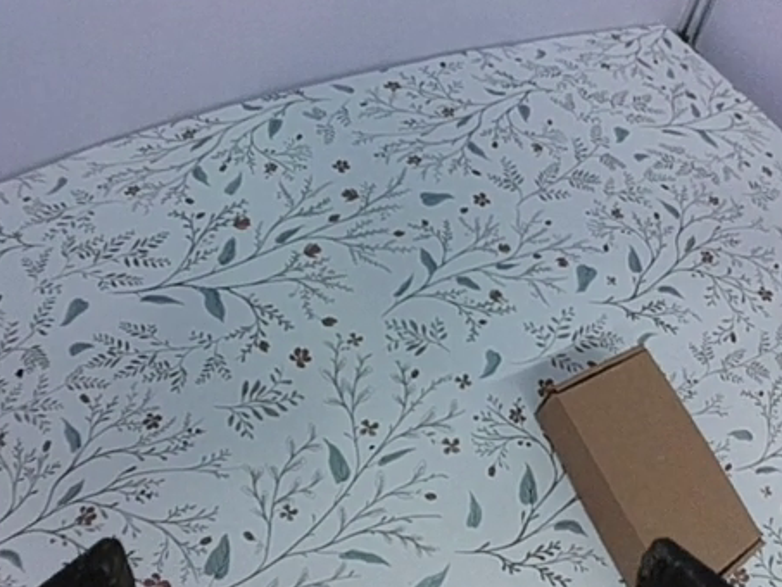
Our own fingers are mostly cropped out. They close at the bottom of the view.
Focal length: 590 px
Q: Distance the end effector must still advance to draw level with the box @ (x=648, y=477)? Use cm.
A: 21 cm
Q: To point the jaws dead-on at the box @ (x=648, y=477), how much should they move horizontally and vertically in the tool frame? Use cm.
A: right 18 cm, down 19 cm
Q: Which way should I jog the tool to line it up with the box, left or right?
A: right
